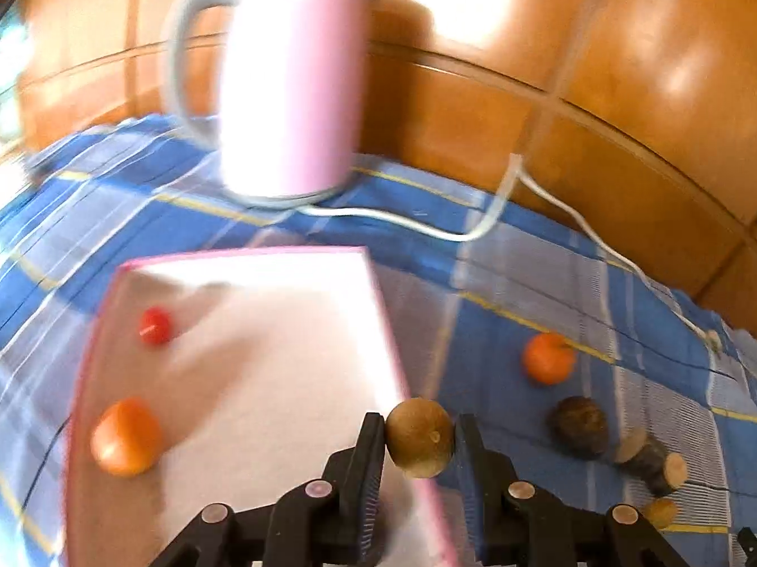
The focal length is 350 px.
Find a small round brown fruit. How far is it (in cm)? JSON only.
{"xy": [420, 438], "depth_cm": 10.9}
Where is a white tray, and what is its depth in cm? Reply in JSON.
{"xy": [285, 345], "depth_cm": 21.2}
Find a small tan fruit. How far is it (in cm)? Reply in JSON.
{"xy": [660, 512], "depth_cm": 18.6}
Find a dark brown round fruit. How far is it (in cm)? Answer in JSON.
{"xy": [580, 425], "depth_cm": 21.3}
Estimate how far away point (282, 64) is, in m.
0.20
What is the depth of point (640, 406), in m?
0.27
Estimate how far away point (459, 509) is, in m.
0.18
